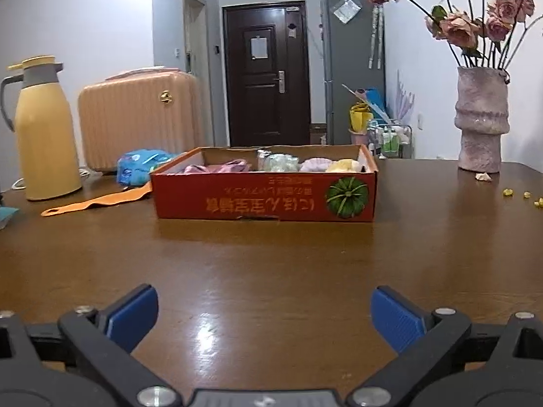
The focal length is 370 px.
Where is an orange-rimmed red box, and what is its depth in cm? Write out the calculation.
Pixel: (304, 196)
Opposite edges: (151, 183), (376, 183)
Apparent size = 376 - 151 = 225 px
Actual size: about 32.0 cm
Distance = focal length * actual size / apparent size = 370 * 32.0 / 225 = 52.6 cm
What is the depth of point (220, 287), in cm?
34.8
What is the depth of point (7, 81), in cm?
62.3
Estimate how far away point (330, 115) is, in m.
3.27
